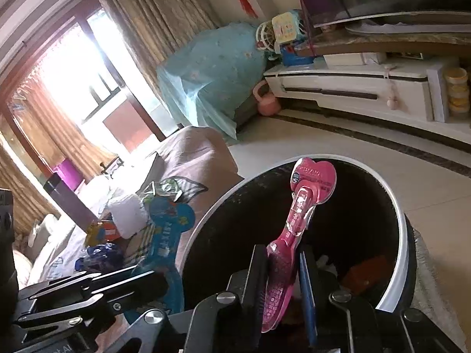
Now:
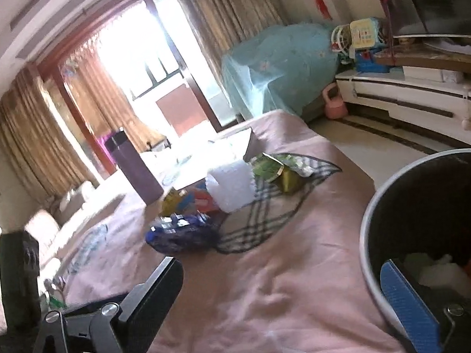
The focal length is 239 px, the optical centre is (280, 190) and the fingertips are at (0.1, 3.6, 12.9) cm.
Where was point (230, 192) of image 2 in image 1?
[124, 222]
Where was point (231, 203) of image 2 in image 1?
[126, 231]
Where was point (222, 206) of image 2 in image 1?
[121, 234]
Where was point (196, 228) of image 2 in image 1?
[104, 255]
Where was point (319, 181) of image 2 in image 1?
[185, 204]
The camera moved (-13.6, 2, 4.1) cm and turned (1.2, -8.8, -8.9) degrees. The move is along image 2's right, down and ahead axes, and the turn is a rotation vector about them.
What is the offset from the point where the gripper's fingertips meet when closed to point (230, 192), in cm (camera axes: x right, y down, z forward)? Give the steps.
Match in image 1: (124, 222)
Lens distortion: too large to triangulate
Depth ≈ 31.3 cm
Right of the camera = (x - centre x) × depth / focal length = (230 - 280) × 31.3 / 239 = -6.5 cm
Down from the camera = (y - centre y) × depth / focal length = (192 - 190) × 31.3 / 239 = 0.3 cm
Offset = (right, down, depth) - fingertips = (-6.5, 0.3, 31.3) - (0.1, 3.6, 12.9) = (-6.6, -3.3, 18.4) cm
Would closing now pinch that exact spot? no
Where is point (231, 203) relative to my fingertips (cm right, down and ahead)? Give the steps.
Match in image 1: (126, 231)
Lens distortion: too large to triangulate
Depth ≈ 31.7 cm
Right of the camera = (x - centre x) × depth / focal length = (231 - 280) × 31.7 / 239 = -6.5 cm
Down from the camera = (y - centre y) × depth / focal length = (203 - 190) × 31.7 / 239 = 1.7 cm
Offset = (right, down, depth) - fingertips = (-6.5, 1.7, 31.7) - (0.1, 3.6, 12.9) = (-6.6, -1.9, 18.8) cm
Would closing now pinch that exact spot? no
